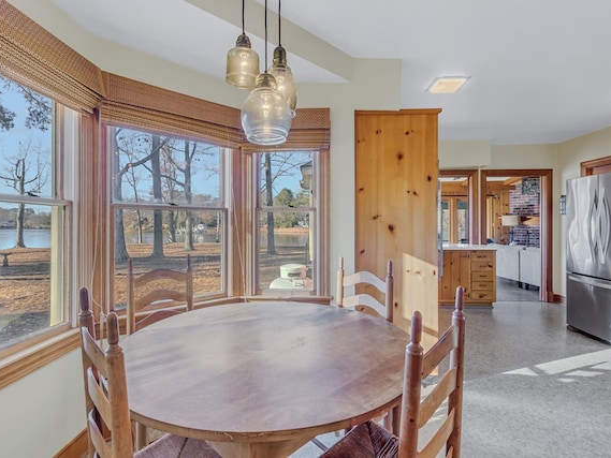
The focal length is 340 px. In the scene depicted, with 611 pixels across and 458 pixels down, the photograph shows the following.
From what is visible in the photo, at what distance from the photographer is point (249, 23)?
201cm

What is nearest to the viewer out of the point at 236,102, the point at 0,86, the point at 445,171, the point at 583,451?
the point at 0,86

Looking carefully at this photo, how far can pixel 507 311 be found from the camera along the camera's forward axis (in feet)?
16.5

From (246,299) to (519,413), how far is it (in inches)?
80.8

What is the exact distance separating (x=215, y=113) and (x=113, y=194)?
909 mm

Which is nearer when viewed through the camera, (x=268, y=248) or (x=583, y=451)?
(x=583, y=451)

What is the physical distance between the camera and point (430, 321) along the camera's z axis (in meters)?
2.74

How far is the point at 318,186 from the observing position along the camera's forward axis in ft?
8.92

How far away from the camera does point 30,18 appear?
1.54 meters

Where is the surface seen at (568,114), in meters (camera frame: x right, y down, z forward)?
(3.15, -1.38, 4.13)

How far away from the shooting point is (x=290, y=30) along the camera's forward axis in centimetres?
225

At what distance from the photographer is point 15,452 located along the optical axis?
1478 millimetres

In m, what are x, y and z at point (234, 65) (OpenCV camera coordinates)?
(-0.29, -0.68, 1.41)

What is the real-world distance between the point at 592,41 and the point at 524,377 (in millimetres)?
2624

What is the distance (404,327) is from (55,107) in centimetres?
275

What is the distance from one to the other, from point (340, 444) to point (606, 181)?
3990 millimetres

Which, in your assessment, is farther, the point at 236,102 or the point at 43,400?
the point at 236,102

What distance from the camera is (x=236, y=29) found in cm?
196

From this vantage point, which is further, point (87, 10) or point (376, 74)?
point (376, 74)

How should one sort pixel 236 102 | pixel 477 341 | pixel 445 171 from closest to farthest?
pixel 236 102
pixel 477 341
pixel 445 171

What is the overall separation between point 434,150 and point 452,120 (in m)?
2.04

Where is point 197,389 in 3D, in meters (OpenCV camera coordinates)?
(-0.31, 0.47, 0.98)

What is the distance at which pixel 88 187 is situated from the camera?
1.98 metres
